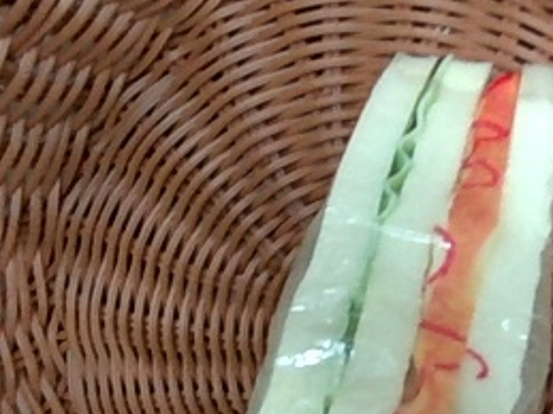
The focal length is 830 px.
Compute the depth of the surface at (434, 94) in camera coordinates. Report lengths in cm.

about 19.5 cm

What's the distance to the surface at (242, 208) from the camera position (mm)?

about 253 mm

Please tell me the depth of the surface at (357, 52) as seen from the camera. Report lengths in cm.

about 23.7 cm

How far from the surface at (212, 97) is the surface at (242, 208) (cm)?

about 3.4 cm

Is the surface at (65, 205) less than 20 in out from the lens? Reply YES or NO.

YES

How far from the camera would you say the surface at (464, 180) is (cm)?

about 18.0 cm

